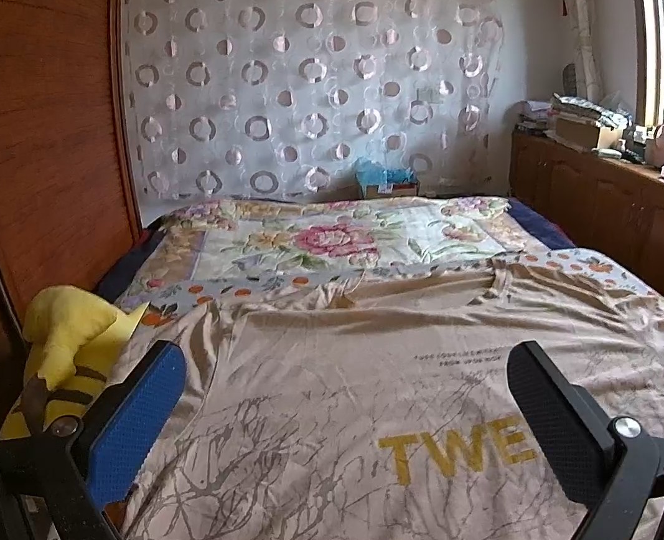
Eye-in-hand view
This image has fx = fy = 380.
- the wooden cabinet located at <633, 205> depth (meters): 1.23
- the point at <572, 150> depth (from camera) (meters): 1.58
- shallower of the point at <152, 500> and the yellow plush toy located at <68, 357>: point at <152, 500>
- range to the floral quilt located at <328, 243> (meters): 1.22
